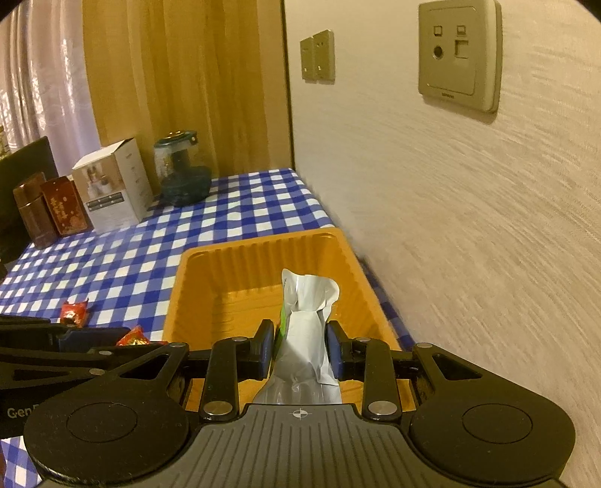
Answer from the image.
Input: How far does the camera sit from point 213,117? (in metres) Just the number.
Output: 0.617
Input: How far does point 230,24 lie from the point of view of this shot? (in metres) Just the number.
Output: 0.479
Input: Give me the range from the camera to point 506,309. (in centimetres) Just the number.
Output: 16.0
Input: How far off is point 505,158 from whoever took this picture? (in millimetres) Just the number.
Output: 136
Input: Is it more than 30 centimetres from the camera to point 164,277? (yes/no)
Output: Yes
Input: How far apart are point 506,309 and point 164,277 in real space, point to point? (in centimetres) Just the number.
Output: 45.2
